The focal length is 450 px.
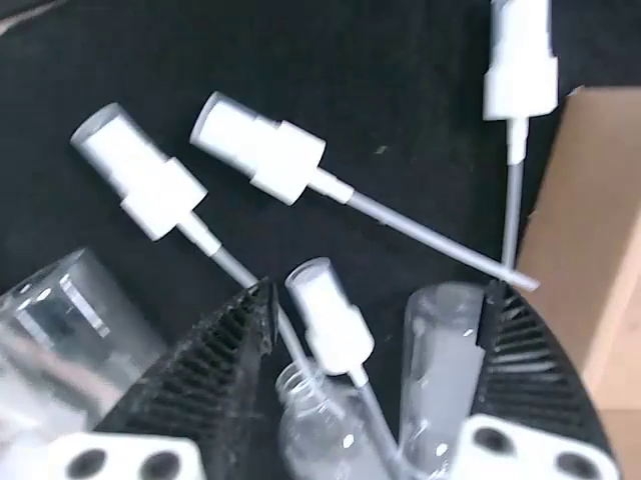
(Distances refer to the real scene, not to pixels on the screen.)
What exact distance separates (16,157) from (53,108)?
0.070 feet

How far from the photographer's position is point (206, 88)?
15.8cm

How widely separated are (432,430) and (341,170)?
133 millimetres

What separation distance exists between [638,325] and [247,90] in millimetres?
217

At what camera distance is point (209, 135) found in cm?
15.2

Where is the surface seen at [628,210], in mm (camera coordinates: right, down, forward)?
(104, -8, 151)

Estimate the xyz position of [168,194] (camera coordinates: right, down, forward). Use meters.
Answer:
(-0.048, -0.013, 0.151)

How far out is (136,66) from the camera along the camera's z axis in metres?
0.15

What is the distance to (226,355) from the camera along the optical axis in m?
0.10

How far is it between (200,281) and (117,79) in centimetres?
7.8

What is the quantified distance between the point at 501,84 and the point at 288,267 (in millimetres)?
104

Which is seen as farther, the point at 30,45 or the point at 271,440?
the point at 271,440

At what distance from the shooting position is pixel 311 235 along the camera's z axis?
181 mm

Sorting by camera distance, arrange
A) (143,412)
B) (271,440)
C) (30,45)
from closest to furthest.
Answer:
(143,412), (30,45), (271,440)

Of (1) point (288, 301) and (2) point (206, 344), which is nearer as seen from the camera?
(2) point (206, 344)

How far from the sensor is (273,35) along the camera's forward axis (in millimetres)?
157

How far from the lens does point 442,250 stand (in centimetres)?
19.4

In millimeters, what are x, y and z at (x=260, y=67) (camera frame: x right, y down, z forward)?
(-19, -59, 159)

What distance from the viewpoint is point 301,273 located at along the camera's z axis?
0.18 meters

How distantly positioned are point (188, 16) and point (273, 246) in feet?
0.28

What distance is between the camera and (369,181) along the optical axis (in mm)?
179

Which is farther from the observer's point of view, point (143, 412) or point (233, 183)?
point (233, 183)

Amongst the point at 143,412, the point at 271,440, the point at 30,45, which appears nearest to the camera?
the point at 143,412
